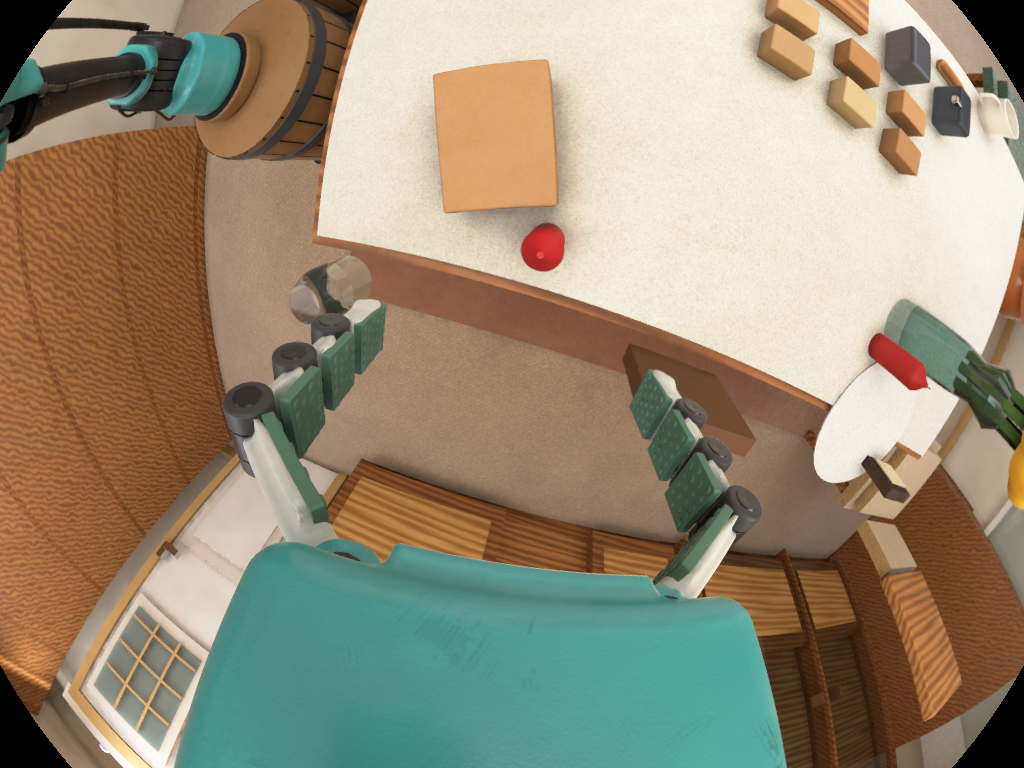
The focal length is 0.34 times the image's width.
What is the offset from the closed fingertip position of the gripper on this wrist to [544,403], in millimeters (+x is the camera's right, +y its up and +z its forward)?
(136, -94, 1341)

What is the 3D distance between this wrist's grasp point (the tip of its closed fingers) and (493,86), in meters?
0.368

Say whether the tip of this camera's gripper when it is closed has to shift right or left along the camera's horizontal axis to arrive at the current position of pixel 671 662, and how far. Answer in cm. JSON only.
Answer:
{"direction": "right", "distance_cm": 2.0}

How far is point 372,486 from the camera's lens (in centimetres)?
158.2

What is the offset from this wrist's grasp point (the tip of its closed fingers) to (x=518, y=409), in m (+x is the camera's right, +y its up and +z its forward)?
(0.026, -0.122, 1.376)

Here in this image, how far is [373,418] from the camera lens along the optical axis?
1691 millimetres

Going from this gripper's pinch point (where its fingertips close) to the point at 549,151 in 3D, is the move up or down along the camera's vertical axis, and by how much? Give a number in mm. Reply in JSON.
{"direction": "up", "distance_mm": 254}

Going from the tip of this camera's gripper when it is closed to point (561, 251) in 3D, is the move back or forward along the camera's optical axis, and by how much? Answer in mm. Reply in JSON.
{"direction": "forward", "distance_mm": 223}

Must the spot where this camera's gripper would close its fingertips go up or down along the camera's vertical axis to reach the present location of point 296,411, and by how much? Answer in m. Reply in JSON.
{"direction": "down", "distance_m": 0.019}

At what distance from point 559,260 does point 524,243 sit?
0.044 meters

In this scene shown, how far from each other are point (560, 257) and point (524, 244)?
0.141 ft

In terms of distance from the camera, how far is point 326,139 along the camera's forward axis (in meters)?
0.433

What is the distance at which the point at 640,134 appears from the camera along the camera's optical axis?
14.75 inches

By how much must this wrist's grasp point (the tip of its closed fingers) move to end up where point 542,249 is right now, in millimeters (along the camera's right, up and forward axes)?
(31, 131, 206)

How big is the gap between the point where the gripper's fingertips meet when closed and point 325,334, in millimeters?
78

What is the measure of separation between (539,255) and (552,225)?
0.372 feet

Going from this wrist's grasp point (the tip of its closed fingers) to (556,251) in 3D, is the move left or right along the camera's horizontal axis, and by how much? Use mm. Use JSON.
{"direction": "right", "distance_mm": 47}

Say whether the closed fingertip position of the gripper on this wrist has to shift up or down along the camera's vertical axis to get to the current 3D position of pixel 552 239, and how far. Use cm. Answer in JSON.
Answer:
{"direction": "up", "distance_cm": 14.7}

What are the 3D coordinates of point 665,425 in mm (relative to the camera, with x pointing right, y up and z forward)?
(59, -16, 126)

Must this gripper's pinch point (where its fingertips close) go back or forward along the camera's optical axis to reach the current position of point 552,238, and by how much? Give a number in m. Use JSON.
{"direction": "forward", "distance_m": 0.214}
